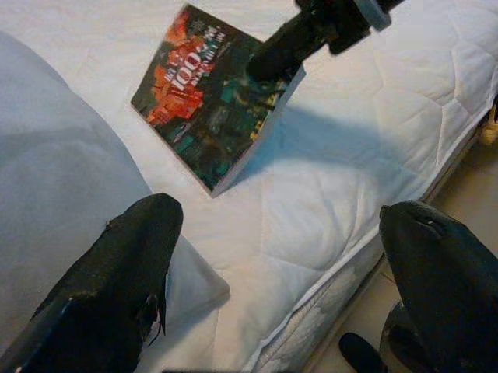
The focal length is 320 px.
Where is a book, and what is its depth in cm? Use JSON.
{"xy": [212, 113], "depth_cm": 33.5}
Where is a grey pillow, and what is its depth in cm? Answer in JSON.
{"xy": [70, 175], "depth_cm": 15.7}
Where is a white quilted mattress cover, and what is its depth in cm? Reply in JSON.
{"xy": [369, 130], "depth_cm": 40.4}
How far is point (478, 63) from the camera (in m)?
0.534
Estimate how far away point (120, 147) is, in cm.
21.9
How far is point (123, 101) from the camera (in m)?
0.434
